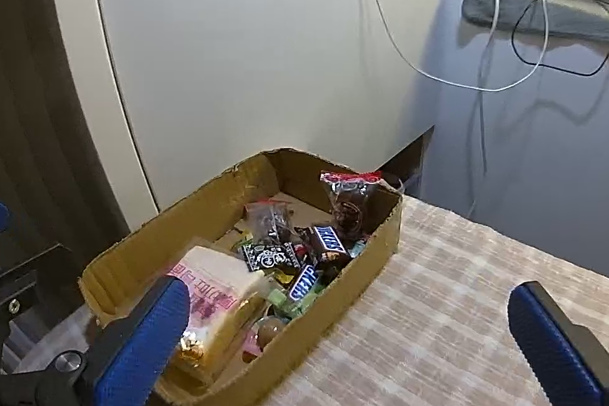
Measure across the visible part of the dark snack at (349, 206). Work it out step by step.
True span: about 6.3 cm
Edges: (349, 241), (350, 173)
Span in pixels = sqrt((350 - 349)^2 + (241 - 173)^2) = 68 px
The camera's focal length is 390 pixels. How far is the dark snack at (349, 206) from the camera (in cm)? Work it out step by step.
Depth = focal length * true span / span in pixels = 390 * 6.3 / 68 = 36.1 cm
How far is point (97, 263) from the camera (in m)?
0.274
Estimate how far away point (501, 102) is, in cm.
72.5
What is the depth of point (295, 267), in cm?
33.2
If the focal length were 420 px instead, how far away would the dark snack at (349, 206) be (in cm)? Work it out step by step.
Depth = focal length * true span / span in pixels = 420 * 6.3 / 68 = 38.9 cm
